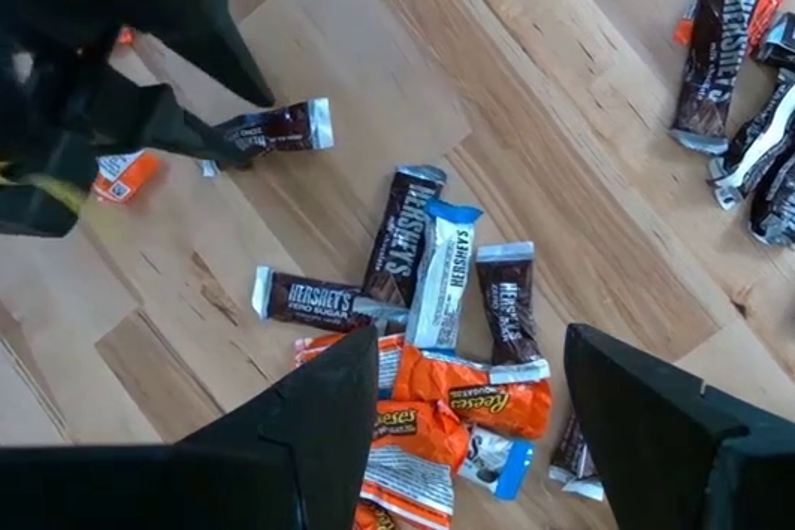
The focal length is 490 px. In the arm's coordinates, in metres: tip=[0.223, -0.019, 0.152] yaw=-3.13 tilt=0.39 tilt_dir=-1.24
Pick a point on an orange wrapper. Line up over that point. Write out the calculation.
Orange wrapper: pixel (505, 405)
Where the gripper would land: (490, 301)
Gap right in the picture ≈ 0.008 m
Gap up in the picture ≈ -0.055 m
Picture right, in the arm's axes = (cos(yaw), sin(yaw)) = (cos(-3.13), sin(-3.13)) = (-1.000, -0.012)
Picture up, in the arm's axes = (-sin(yaw), cos(yaw)) = (0.012, -1.000)
Move = gap right × picture right + gap up × picture up = 0.008 × (-1.000, -0.012) + (-0.055) × (0.012, -1.000) = (-0.009, 0.055) m
New position = tip + move = (0.223, -0.019) + (-0.009, 0.055) = (0.214, 0.036) m
Distance to move = √((-0.009)² + 0.055²) = 0.056 m
Lined up before moving (within 0.02 m)? 0.056 ≥ 0.02, so no
